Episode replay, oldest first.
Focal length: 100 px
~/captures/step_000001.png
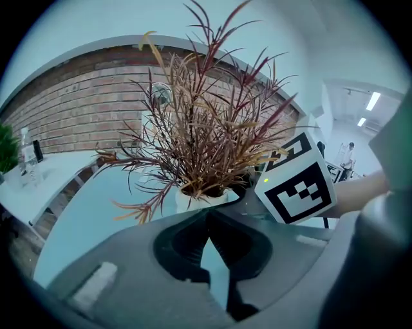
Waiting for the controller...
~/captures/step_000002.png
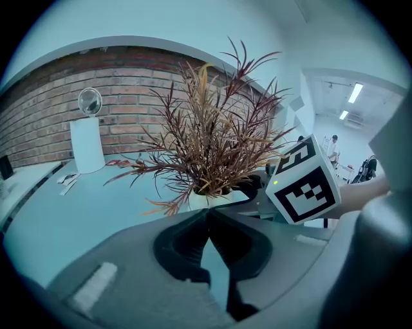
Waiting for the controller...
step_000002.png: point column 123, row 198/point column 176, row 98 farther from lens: Point column 176, row 98.
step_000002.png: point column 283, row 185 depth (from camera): 82 mm.
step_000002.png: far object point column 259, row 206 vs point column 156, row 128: Point column 156, row 128.
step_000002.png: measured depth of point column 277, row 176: 97 mm.
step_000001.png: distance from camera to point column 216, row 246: 89 mm.
